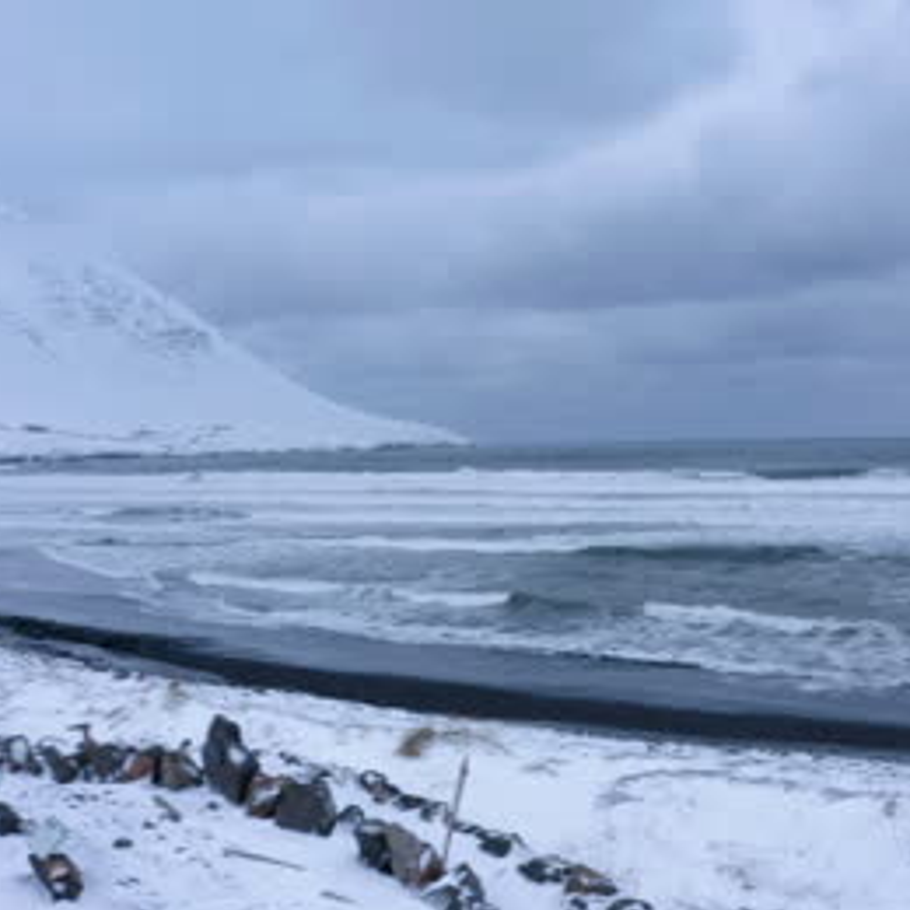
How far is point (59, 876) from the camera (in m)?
6.512
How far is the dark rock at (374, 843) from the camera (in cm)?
779.3
